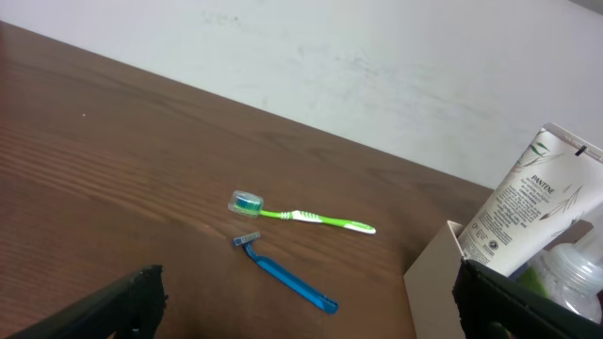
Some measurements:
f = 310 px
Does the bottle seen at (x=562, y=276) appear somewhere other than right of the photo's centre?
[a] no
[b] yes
a

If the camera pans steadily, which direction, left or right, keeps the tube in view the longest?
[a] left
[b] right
b

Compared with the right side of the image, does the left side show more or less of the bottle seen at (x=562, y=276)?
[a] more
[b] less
b

